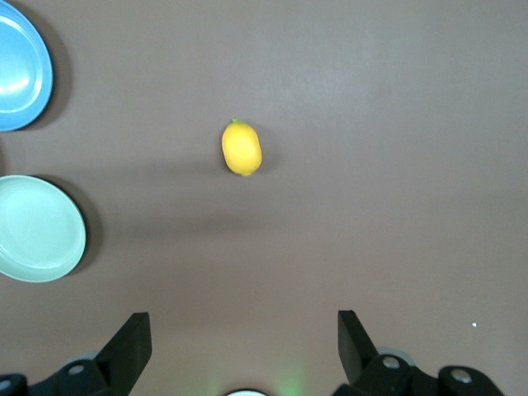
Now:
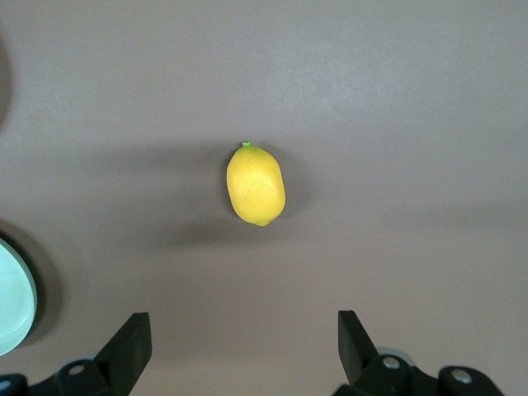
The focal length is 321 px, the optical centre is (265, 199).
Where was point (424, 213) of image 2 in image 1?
[360, 169]
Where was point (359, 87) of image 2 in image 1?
[311, 82]
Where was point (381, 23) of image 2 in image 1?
[324, 39]
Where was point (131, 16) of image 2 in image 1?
[156, 34]
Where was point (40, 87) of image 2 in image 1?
[91, 82]
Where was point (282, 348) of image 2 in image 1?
[263, 273]
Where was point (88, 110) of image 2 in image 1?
[125, 99]
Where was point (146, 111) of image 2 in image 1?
[165, 99]
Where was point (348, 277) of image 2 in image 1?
[309, 217]
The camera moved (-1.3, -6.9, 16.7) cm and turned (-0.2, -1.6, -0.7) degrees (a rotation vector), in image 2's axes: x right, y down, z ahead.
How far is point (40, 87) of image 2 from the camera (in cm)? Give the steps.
In image 1: (91, 82)
Lens distortion: small
Corrected for the turn = (91, 82) rotated by (0.2, 1.6, 0.7) degrees = (104, 80)
Shift in x = 104 - 40 = 64 px
Pixels from centre = 104 - 265 = -161 px
Depth = (focal length * move right - pixels from centre * move ahead) / shift = (321 * (-1.3) - (-161) * 16.7) / 64 = (-417.3 - (-2688.7)) / 64 = 2271.4 / 64 = 35.5 cm
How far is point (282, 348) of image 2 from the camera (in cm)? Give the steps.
In image 1: (263, 273)
Lens distortion: small
Corrected for the turn = (263, 273) rotated by (0.2, 1.6, 0.7) degrees = (271, 272)
Shift in y = 272 - 348 = -76 px
Pixels from centre = 272 - 199 = 73 px
Depth = (focal length * move down - pixels from centre * move ahead) / shift = (321 * (-6.9) - 73 * 16.7) / (-76) = (-2214.9 - 1219.1) / (-76) = -3434 / (-76) = 45.2 cm
